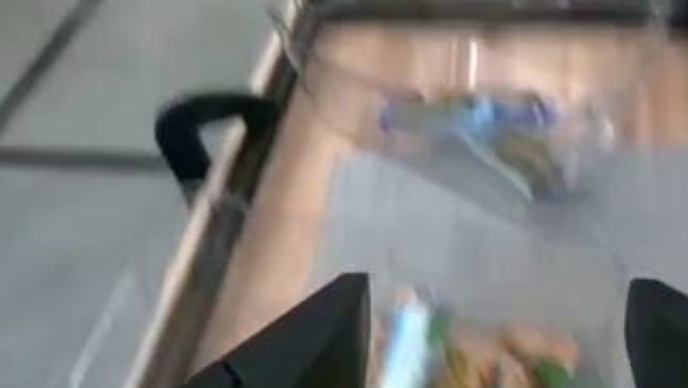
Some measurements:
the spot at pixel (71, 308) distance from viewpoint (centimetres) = 166.8
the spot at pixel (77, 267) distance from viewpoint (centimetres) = 175.2
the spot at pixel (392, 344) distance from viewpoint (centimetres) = 40.2
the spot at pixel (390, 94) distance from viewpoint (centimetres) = 57.8
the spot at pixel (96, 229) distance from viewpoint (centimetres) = 182.4
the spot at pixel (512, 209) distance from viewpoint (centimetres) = 48.1
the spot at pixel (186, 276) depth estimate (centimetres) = 48.6
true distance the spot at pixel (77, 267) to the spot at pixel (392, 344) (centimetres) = 150.2
